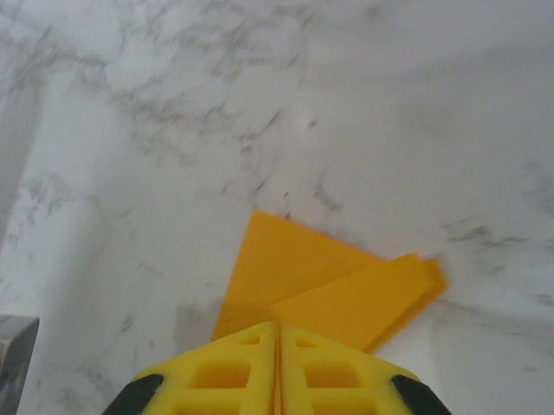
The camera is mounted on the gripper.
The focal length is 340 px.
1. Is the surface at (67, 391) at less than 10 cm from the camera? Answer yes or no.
No
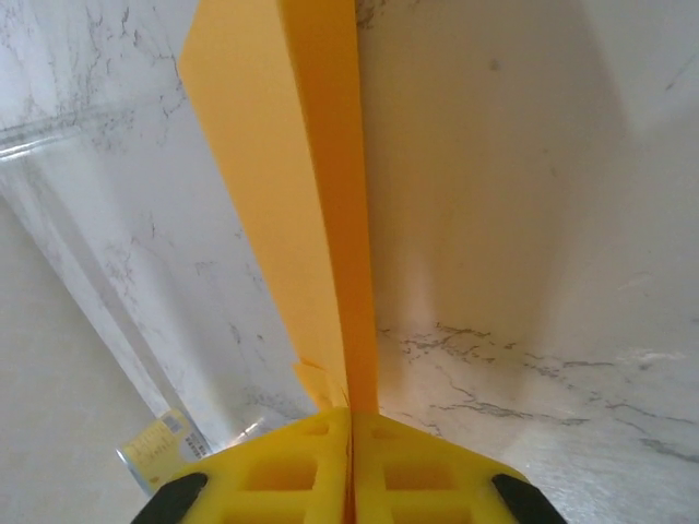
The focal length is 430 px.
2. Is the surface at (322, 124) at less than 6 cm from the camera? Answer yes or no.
No
